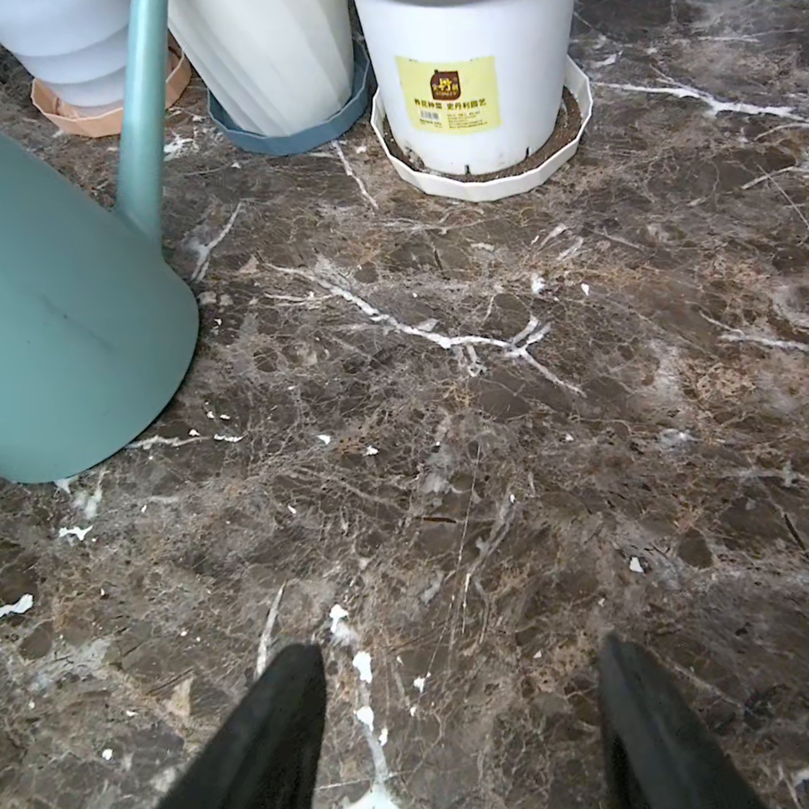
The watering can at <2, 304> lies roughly 260 millimeters from the fingertips.
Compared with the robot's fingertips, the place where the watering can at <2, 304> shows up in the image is higher.
